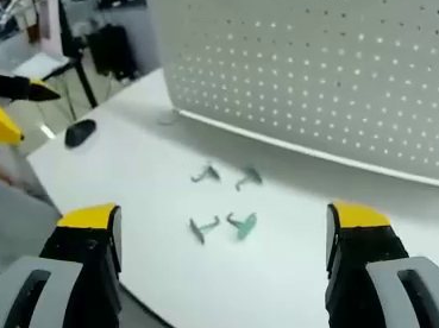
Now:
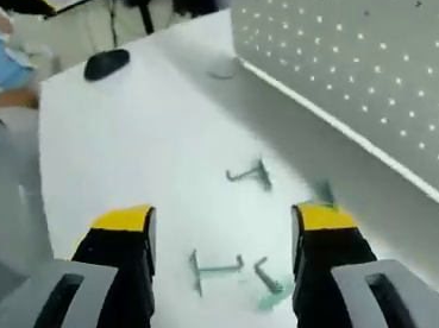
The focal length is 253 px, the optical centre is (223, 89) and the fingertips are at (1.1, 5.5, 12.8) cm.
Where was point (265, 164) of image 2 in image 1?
[214, 167]
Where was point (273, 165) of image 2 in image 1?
[218, 167]
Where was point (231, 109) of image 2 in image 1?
[180, 142]
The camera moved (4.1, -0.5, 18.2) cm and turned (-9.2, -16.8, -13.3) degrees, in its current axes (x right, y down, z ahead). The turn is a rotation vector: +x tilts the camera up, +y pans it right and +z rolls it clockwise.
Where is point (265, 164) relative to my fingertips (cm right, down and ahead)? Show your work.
In image 1: (214, 167)
Lens distortion: small
Corrected for the turn = (214, 167) rotated by (9.2, 16.8, 13.3) degrees = (275, 130)
Parallax in y = 130 - 164 = -34 px
Pixels from centre = 130 - 89 = 41 px
Depth = (focal length * move down - pixels from centre * move ahead) / parallax = (253 * (-0.5) - 41 * 18.2) / (-34) = (-126.5 - 746.2) / (-34) = -872.7 / (-34) = 25.7 cm
Right of the camera ≈ 4.5 cm
Down from the camera ≈ 7.9 cm
Offset = (right, down, depth) - fingertips = (4.5, 7.9, 25.7) - (1.1, 5.5, 12.8) = (3.4, 2.4, 12.9) cm
Between the fingers? no
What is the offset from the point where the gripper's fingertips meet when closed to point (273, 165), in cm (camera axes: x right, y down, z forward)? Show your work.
In image 1: (218, 167)
Lens distortion: small
Corrected for the turn = (218, 167) rotated by (9.2, 16.8, 13.3) degrees = (279, 131)
Parallax in y = 131 - 165 = -34 px
Pixels from centre = 131 - 89 = 42 px
Depth = (focal length * move down - pixels from centre * move ahead) / parallax = (253 * (-0.5) - 42 * 18.2) / (-34) = (-126.5 - 764.4) / (-34) = -890.9 / (-34) = 26.2 cm
Right of the camera ≈ 5.4 cm
Down from the camera ≈ 8.3 cm
Offset = (right, down, depth) - fingertips = (5.4, 8.3, 26.2) - (1.1, 5.5, 12.8) = (4.3, 2.8, 13.4) cm
Between the fingers? no
